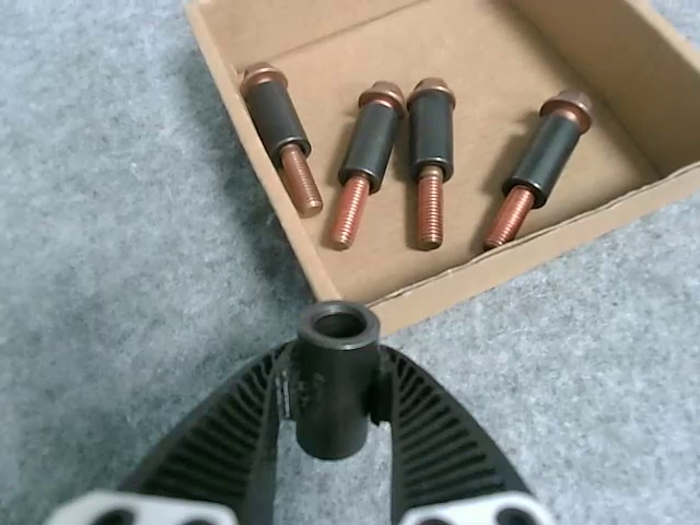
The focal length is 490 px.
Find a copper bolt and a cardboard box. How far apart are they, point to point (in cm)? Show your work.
Copper bolt: pixel (431, 175), depth ≈ 18.3 cm
Cardboard box: pixel (506, 55), depth ≈ 22.0 cm
Difference in the image plane ≈ 7.1 cm
Depth difference = 22.0 - 18.3 = 3.7 cm
Total distance = sqrt(difference in the image plane^2 + depth difference^2) = sqrt(7.1^2 + 3.7^2) = 8.0 cm
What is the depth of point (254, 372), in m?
0.112
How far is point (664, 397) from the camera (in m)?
0.155
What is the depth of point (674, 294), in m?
0.169
